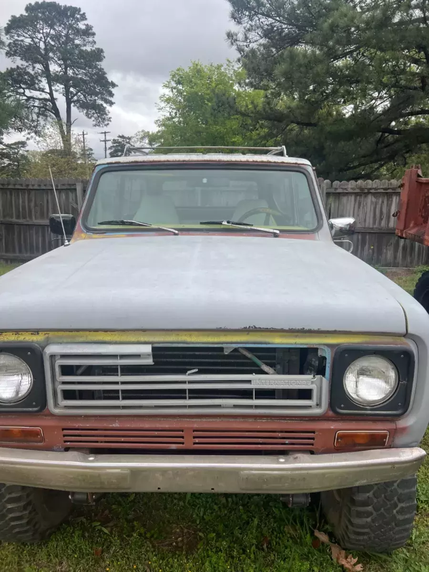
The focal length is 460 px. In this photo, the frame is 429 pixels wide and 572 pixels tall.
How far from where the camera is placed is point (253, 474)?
1785mm

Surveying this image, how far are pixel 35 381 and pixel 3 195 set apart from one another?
10.2m

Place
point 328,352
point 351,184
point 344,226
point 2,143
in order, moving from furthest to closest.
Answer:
point 2,143 → point 351,184 → point 344,226 → point 328,352

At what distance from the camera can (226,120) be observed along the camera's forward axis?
26.0 metres

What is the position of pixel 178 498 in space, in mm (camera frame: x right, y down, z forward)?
(-217, 1296, 2789)

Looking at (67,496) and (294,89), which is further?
(294,89)

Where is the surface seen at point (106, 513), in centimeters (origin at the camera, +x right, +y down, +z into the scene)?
(-63, 134, 268)

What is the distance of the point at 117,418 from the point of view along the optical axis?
1.88 metres

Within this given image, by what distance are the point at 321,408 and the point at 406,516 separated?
2.76 ft

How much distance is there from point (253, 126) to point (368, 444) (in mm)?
12945

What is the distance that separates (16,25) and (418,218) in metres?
32.6

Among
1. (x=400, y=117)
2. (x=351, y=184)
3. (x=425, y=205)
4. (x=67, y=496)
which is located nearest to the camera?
(x=67, y=496)

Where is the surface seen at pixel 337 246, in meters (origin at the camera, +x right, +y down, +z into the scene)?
(0.84, -0.27, 3.12)

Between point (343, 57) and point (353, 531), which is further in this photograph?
point (343, 57)

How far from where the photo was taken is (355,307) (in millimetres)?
1772

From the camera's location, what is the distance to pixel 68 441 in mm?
1890

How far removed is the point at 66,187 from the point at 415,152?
10.4 m

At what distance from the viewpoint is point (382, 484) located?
2102 millimetres

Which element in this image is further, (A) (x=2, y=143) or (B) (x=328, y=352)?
(A) (x=2, y=143)

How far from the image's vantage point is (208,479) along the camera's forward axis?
1808 millimetres

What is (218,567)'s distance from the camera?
7.33 feet

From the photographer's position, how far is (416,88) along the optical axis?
1177 cm

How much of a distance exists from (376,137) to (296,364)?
42.9ft
